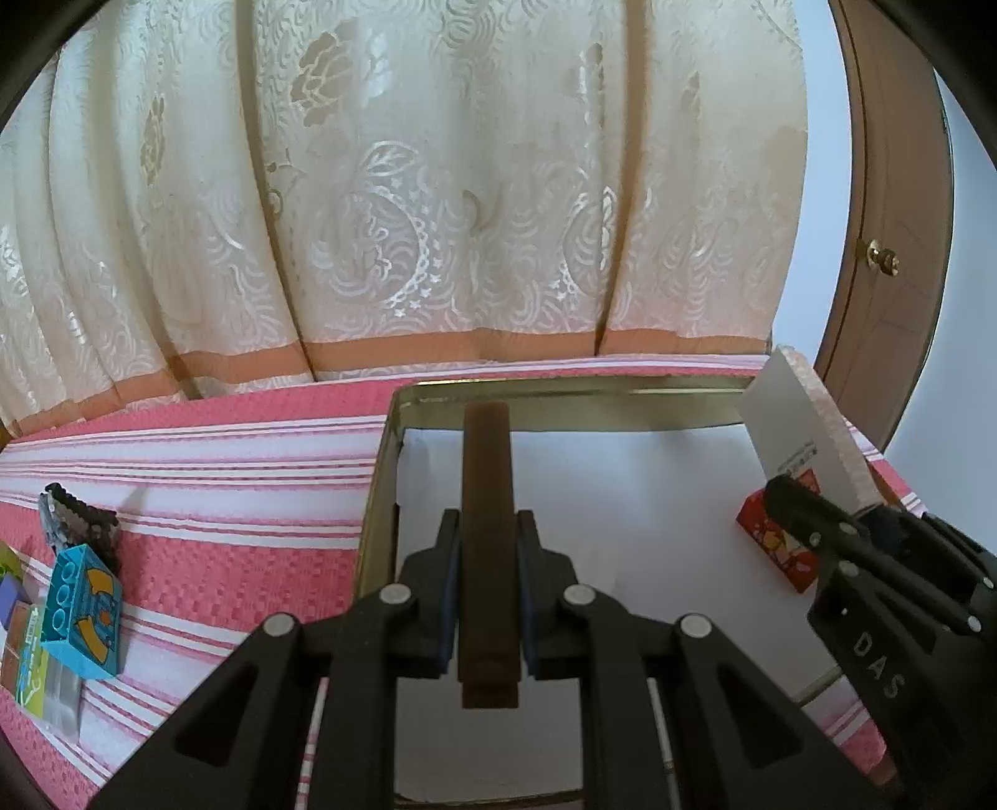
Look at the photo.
What's nearer the camera in this picture, the striped cloth or the dark brown bar?
[A] the dark brown bar [B] the striped cloth
=> [A]
To pick up the dark brown bar, how wide is it across? I need it in centimeters.
=> 1.5 centimeters
Estimate how far the striped cloth at pixel [237, 498] lies from the dark brown bar at pixel [485, 498] in the physical scene.
[A] 10.8 centimeters [B] 18.8 centimeters [C] 6.2 centimeters [D] 32.8 centimeters
=> [B]
